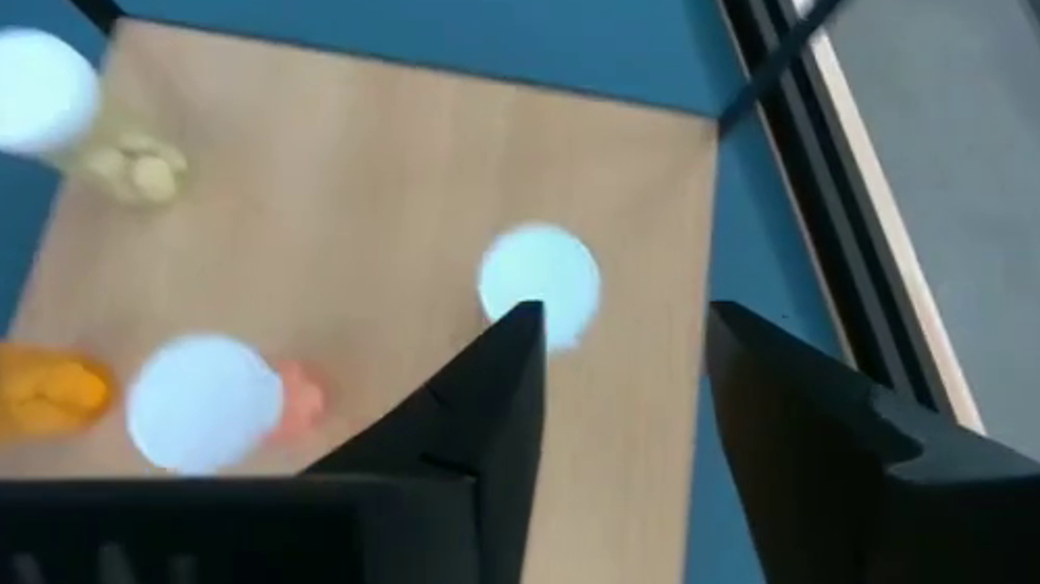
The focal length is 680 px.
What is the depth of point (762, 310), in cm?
26.0
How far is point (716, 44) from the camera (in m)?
0.286
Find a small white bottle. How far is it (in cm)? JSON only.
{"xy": [26, 102], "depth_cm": 14.1}
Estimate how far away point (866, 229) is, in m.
0.261
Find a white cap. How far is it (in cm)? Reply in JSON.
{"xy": [204, 391], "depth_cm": 13.2}
